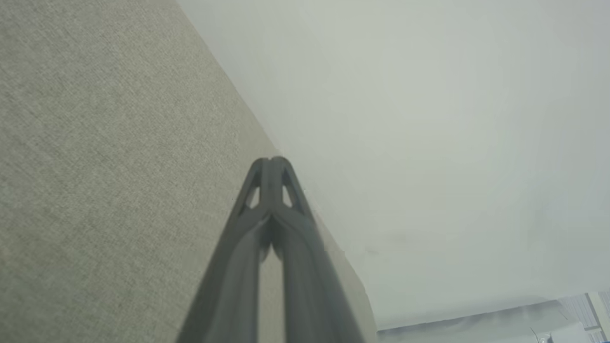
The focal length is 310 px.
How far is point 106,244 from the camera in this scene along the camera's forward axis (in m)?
0.17

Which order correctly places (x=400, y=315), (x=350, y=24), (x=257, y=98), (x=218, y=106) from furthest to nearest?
1. (x=400, y=315)
2. (x=257, y=98)
3. (x=350, y=24)
4. (x=218, y=106)

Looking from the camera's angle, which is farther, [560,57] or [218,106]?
[560,57]

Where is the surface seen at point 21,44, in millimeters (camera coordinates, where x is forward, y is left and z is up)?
(152, 157, 70)

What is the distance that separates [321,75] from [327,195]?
32.1cm

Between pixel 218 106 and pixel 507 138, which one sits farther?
pixel 507 138

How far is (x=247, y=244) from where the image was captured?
0.236 feet

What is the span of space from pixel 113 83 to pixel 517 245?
1083 mm

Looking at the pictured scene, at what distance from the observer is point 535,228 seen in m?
0.90

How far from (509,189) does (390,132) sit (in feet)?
1.19

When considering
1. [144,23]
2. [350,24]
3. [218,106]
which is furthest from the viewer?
[350,24]

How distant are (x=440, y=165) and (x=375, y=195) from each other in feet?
0.56

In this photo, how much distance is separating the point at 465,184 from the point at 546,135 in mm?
197

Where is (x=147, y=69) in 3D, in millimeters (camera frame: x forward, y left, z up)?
(244, 132, 85)

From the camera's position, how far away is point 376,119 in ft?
2.18

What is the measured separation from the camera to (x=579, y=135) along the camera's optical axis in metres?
0.70

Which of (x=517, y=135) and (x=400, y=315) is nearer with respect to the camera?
(x=517, y=135)

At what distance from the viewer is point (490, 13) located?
1.748 ft

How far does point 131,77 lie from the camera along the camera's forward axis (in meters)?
0.22

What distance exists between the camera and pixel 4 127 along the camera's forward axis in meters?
0.14

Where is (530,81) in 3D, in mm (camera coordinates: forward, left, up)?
(618, -444, 177)

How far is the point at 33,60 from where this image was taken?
156 mm

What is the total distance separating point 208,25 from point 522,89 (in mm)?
624
